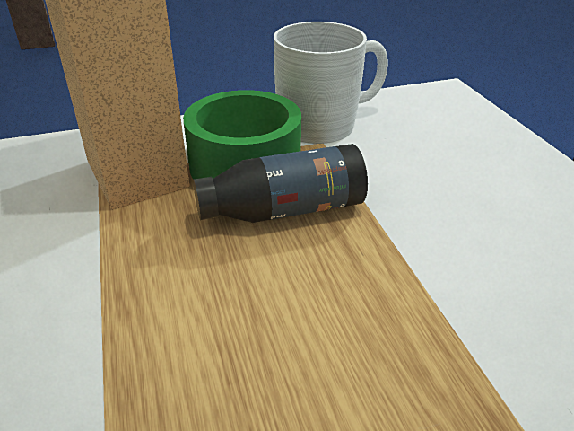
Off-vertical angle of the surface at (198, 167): 0 deg
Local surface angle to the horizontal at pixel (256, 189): 55 deg
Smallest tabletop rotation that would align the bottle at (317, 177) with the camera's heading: 73 deg
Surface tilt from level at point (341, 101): 87 deg
